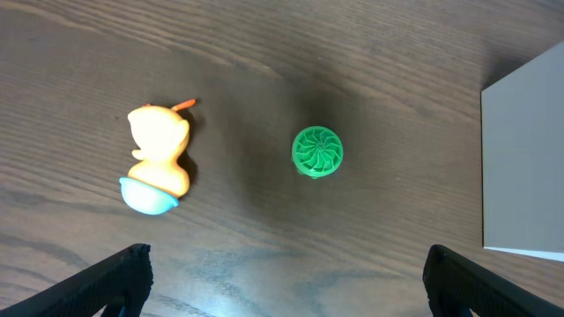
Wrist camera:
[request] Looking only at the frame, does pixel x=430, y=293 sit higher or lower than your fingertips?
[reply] lower
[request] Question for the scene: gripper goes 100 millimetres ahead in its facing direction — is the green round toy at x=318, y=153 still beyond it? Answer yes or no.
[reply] yes
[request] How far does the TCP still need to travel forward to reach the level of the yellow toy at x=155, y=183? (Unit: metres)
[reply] 0.144 metres
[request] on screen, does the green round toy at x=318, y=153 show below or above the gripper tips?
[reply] above
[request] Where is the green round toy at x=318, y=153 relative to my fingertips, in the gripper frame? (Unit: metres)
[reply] right 0.034 metres, down 0.047 metres, forward 0.185 metres
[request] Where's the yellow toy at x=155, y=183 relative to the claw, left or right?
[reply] left
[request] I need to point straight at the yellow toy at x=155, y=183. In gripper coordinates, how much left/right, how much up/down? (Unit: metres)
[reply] left 0.112 metres, down 0.057 metres
